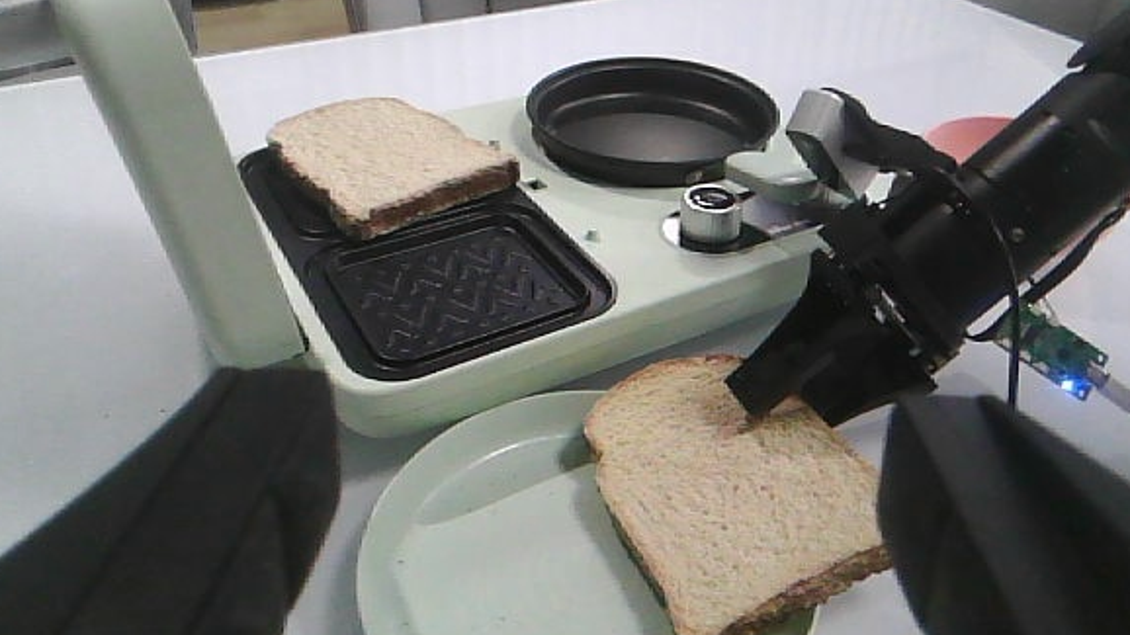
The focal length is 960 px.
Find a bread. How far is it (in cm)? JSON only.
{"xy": [749, 520], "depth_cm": 39.0}
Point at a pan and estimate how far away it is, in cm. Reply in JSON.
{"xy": [622, 120], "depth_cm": 65.9}
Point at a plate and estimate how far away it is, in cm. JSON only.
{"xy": [515, 622], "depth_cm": 37.5}
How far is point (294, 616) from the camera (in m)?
0.377
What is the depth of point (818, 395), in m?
0.434
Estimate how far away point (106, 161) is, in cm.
69.4
